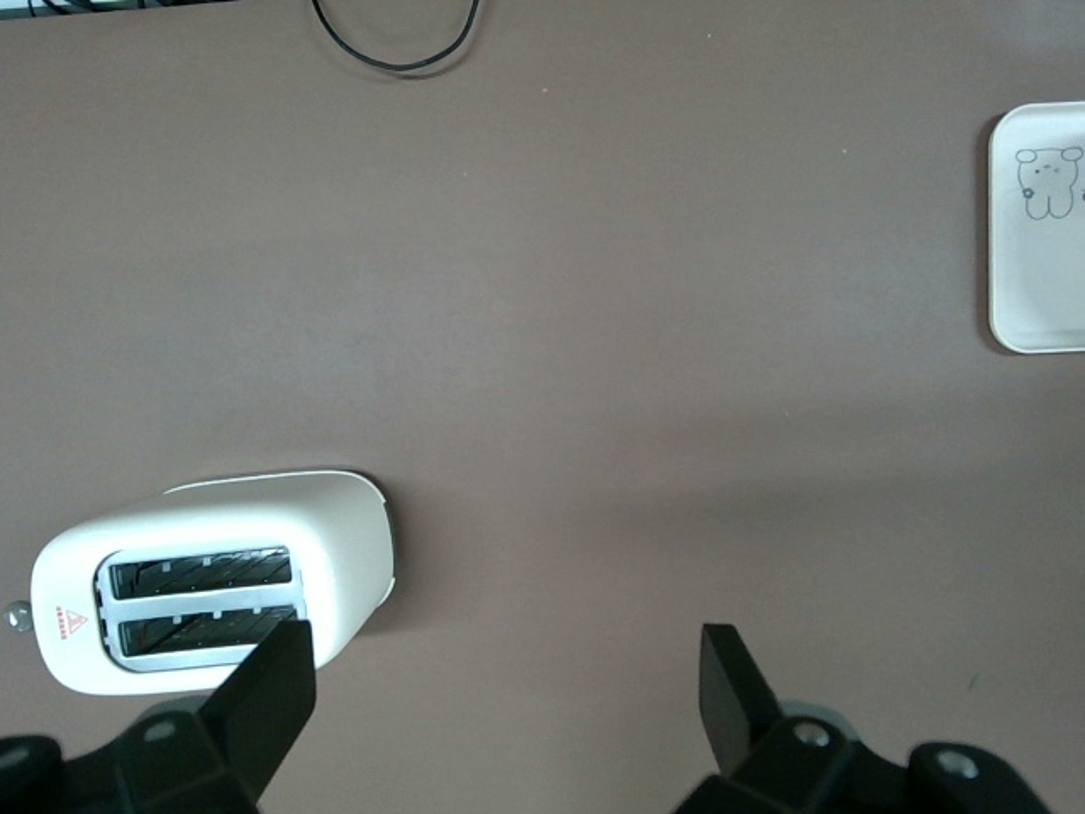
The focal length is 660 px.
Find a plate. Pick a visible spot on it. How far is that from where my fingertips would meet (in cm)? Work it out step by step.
Where the fingertips would meet: at (506, 662), depth ~ 16.4 cm
Plate: at (1038, 143), depth ~ 58.6 cm
Ahead = object depth - fingertip depth = 58.6 - 16.4 = 42.2 cm
Right of the fingertips ~ 45.2 cm
Down from the fingertips ~ -30.6 cm
Distance = sqrt(ahead**2 + right**2 + down**2) = sqrt(42.2**2 + 45.2**2 + (-30.6)**2) = 69.0 cm
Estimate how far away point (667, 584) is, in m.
0.62
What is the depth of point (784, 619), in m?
0.62
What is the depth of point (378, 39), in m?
0.59
